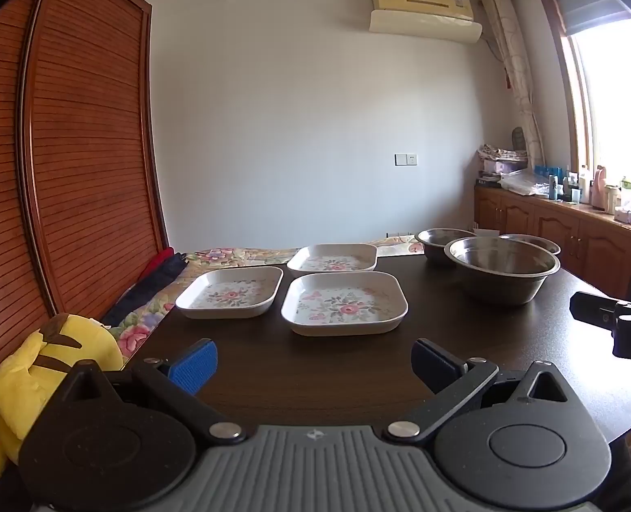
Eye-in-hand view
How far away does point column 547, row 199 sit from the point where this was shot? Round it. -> About 4 feet.
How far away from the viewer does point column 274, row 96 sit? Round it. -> About 6 feet.
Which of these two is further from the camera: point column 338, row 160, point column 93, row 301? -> Point column 338, row 160.
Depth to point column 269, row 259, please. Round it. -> About 5 feet.
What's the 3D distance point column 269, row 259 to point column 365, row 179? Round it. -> About 4 feet.
